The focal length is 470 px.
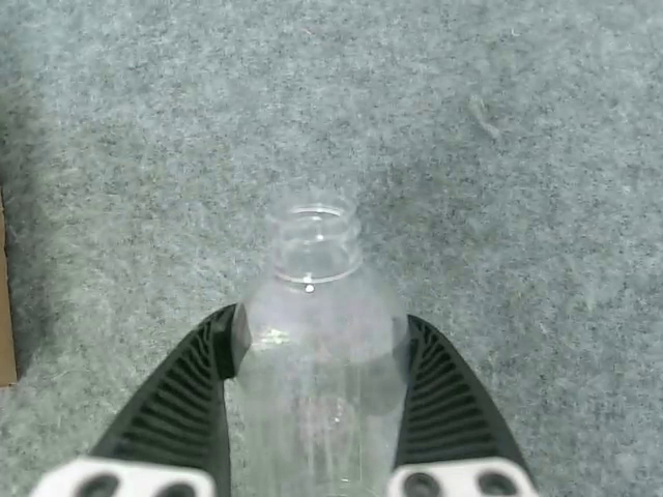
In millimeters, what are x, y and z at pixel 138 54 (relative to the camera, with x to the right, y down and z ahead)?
(-118, -113, 273)

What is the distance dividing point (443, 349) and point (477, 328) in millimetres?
130

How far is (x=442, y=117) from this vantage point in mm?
265

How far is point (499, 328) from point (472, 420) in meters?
0.16

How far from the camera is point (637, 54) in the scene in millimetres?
275

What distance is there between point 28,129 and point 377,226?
203mm

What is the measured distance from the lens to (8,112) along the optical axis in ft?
0.87

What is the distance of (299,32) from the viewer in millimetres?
276

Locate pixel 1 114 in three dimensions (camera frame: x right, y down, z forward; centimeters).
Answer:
(-19.3, -7.7, 26.5)

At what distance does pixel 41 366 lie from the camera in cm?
23.2

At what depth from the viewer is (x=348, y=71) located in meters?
0.27

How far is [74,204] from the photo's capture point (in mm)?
252

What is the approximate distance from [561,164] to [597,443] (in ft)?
0.48

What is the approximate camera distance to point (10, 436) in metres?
0.22

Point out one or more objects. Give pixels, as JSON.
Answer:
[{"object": "clear round plastic bottle", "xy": [312, 242]}]
